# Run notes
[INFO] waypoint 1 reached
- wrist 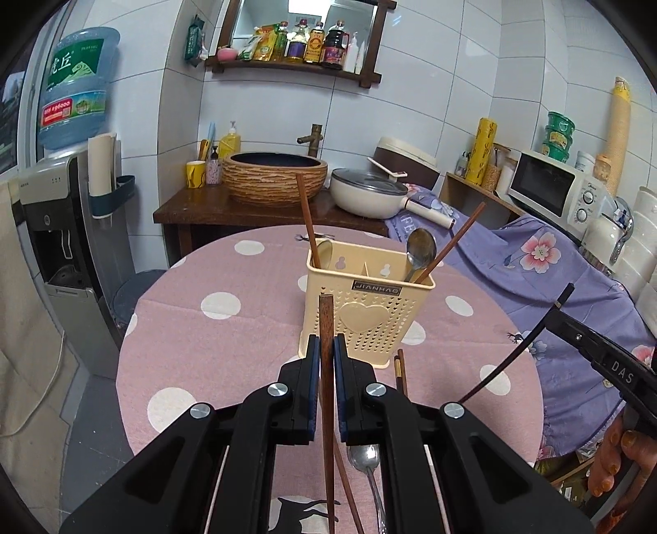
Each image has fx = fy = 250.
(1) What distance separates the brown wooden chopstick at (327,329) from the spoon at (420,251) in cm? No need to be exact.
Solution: 21
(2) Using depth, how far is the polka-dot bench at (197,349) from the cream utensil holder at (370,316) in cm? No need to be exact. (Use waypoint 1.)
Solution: 24
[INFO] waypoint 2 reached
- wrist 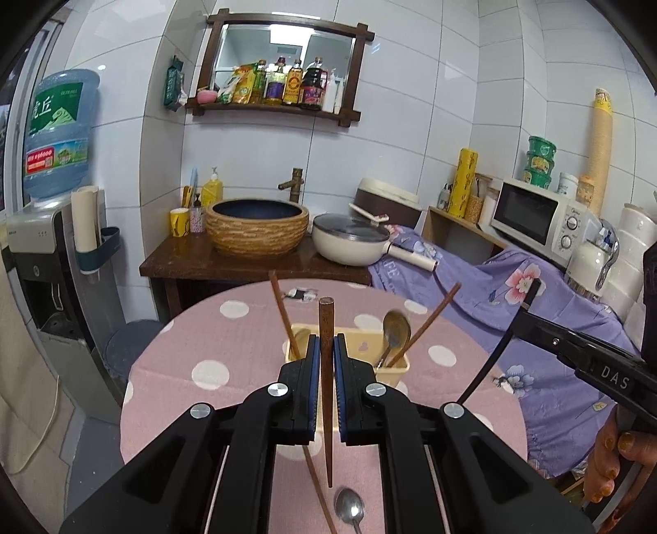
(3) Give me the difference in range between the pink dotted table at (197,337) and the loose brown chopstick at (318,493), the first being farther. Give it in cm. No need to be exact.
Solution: 22
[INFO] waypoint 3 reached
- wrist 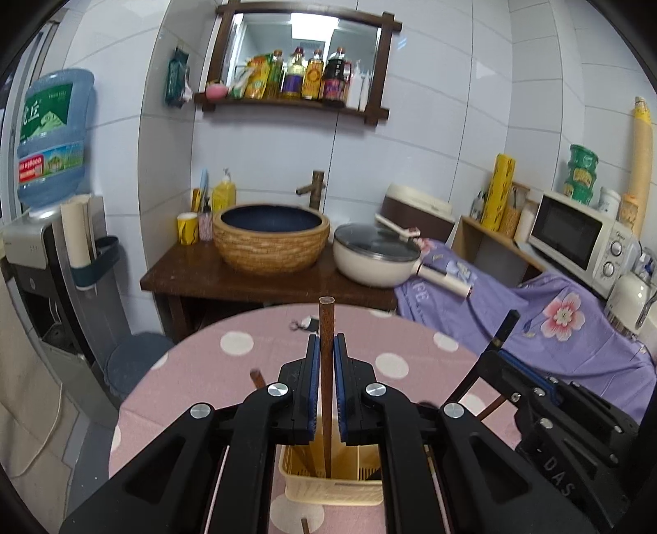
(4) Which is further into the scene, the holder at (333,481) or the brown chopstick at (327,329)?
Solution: holder
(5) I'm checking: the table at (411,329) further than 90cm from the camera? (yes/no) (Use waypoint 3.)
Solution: no
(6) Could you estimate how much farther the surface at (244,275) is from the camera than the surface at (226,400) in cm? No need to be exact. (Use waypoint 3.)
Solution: 36
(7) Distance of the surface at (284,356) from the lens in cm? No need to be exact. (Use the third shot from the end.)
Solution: 34
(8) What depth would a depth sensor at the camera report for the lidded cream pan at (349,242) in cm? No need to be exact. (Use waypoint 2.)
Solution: 80
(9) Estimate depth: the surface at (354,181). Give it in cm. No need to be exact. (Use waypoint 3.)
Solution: 101
